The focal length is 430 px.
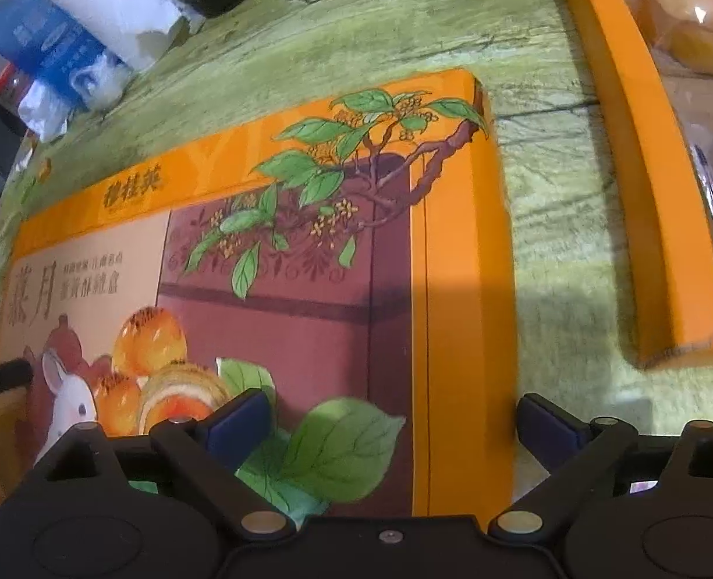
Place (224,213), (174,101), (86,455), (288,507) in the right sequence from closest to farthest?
(86,455), (288,507), (224,213), (174,101)

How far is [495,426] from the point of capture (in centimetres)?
11.8

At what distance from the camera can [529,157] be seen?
0.593 feet

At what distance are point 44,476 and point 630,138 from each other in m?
0.187

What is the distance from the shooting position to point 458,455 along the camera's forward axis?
11.4 centimetres

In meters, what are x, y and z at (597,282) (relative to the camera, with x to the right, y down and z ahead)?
(0.095, -0.003, 0.154)

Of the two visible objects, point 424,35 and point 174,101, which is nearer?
point 424,35

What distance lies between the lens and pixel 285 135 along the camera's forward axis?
0.174 meters

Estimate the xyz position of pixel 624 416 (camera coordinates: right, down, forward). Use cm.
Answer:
(9.9, 4.8, 13.5)

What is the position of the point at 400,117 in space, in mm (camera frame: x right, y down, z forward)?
(16, -65, 154)

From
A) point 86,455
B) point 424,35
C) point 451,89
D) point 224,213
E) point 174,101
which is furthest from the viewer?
point 174,101

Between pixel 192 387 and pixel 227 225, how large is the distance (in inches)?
2.60

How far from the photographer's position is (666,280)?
9.6cm

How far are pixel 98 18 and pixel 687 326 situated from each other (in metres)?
0.462

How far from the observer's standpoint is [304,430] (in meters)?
0.133

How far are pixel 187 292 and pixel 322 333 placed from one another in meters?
0.067

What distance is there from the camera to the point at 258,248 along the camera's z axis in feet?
0.530

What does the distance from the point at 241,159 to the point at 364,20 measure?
6.05 inches

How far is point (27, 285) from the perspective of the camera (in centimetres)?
23.9

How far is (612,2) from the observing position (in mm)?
128

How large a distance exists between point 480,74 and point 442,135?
0.092 meters

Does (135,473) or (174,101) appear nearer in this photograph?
(135,473)

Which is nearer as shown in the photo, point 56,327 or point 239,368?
point 239,368
